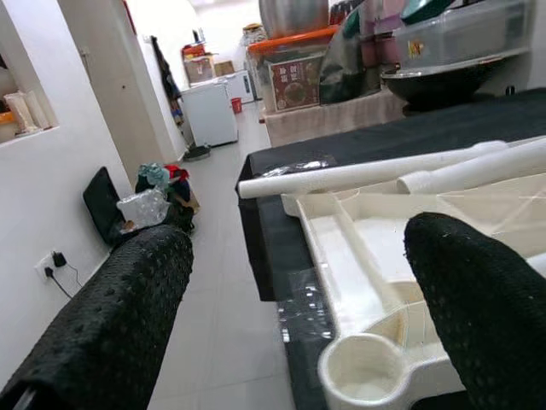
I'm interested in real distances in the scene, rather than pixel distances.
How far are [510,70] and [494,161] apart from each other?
2.379 feet

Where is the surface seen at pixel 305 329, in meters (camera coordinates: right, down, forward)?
(0.025, 0.098, 0.275)

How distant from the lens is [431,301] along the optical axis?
88mm

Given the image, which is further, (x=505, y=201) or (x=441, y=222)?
(x=505, y=201)

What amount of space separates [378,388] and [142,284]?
0.162 m

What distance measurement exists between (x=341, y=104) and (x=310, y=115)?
112mm

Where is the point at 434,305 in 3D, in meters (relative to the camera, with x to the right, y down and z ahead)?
(0.040, 0.025, 0.086)

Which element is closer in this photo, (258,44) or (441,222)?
(441,222)

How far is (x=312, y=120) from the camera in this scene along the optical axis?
3.929 ft

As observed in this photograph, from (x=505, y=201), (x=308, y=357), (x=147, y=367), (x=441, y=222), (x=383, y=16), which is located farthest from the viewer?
(x=383, y=16)

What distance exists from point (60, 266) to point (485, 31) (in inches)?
61.55

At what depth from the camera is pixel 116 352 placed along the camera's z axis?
6.1 cm

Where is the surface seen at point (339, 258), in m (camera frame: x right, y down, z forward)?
(0.063, 0.052, 0.343)

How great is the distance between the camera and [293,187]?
0.430 m

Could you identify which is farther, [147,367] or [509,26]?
[509,26]

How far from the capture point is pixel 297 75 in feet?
3.815

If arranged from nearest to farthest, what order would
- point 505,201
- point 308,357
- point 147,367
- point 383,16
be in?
1. point 147,367
2. point 308,357
3. point 505,201
4. point 383,16

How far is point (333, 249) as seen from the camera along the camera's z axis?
357mm

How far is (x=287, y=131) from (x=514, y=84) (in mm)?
666

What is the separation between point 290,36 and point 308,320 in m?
1.103

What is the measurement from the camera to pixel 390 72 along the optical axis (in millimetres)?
1055

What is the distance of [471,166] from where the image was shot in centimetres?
39.9

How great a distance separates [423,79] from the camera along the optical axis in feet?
2.990
